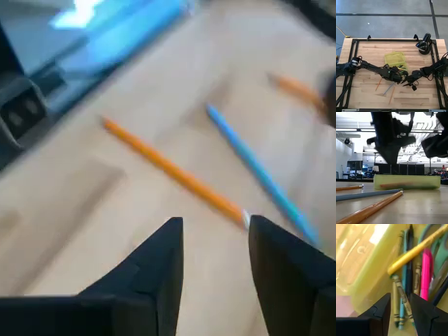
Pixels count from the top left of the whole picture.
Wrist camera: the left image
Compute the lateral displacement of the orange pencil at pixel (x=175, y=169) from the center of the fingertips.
1.8 cm to the left
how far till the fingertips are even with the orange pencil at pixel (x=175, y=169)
13.7 cm
